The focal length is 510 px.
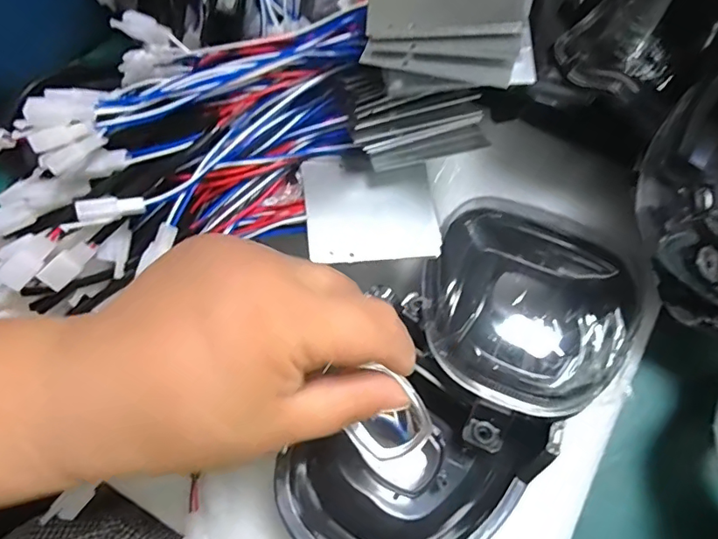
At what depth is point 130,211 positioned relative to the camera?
0.267m

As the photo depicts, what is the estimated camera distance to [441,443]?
11.02 inches

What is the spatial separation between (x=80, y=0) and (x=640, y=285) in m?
0.444

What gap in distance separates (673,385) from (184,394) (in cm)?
30.6

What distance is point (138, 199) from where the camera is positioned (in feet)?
0.881

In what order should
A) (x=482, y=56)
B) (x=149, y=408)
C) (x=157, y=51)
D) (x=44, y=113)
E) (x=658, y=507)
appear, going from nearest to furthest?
(x=149, y=408)
(x=482, y=56)
(x=44, y=113)
(x=658, y=507)
(x=157, y=51)

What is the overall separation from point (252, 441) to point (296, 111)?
0.178 meters

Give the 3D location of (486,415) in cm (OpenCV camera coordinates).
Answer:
(6.7, 7.6, 26.1)

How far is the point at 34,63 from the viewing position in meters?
0.418

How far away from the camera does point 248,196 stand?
0.944 ft

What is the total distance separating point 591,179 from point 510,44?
18.6 centimetres

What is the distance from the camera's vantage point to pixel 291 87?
0.279 m

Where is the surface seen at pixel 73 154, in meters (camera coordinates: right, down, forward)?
(-0.144, -0.059, 0.275)

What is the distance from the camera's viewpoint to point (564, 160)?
1.241ft

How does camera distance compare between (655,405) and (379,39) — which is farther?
(655,405)

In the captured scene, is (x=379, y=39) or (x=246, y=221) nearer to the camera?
(x=379, y=39)

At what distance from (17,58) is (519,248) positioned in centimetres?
39.5

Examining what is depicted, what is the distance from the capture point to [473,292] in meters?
0.259

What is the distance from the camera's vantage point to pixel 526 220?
0.307 meters

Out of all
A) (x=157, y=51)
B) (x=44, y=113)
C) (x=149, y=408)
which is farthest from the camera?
(x=157, y=51)

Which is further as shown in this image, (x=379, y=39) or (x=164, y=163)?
(x=164, y=163)

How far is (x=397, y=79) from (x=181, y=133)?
11.8 centimetres

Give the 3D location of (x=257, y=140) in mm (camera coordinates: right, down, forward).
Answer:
(-54, -70, 284)
